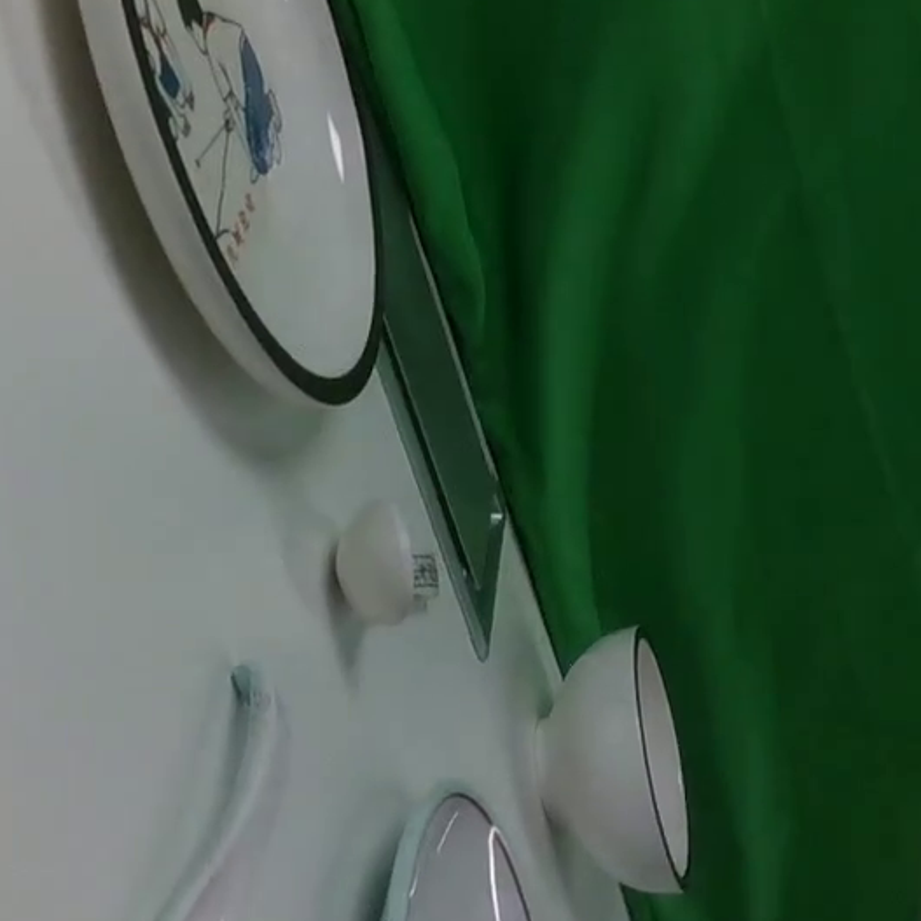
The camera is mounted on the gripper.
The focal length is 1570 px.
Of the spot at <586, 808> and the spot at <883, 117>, the spot at <586, 808> is lower.
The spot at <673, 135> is 0.113 m above the work surface.
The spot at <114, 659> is 0.000 m above the work surface.
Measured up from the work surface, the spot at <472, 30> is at 0.045 m.
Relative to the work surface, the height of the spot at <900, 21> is 0.209 m.
